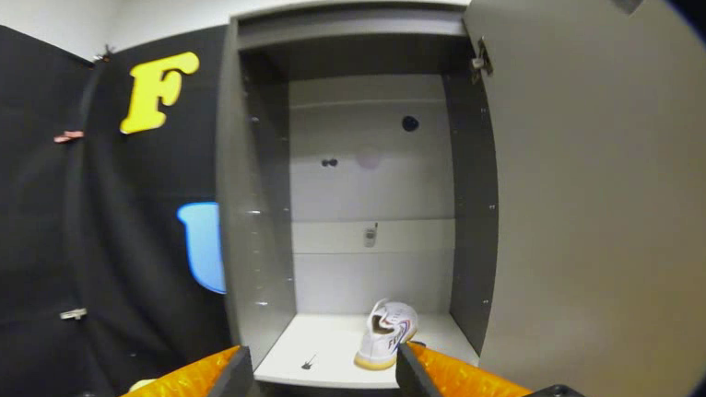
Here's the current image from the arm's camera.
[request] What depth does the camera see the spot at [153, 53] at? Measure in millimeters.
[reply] About 681 mm.
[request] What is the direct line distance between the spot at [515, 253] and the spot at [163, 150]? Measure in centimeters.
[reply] About 79.6 cm.
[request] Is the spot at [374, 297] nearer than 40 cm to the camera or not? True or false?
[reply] False.
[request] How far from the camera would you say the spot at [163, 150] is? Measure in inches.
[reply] About 26.2 in.
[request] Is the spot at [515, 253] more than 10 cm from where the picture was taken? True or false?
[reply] True.
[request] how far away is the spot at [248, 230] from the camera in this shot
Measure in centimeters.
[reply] About 39.3 cm.
